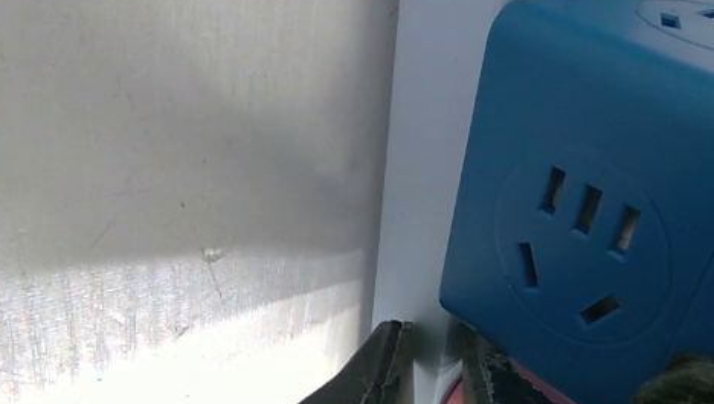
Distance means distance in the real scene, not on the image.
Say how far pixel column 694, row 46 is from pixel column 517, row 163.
approx 3.1 cm
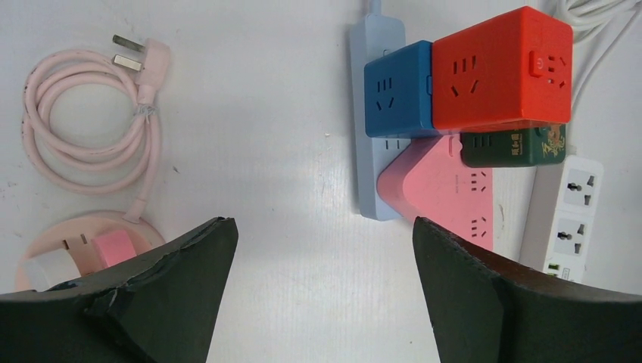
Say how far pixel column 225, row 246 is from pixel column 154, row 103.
approx 19.6 cm
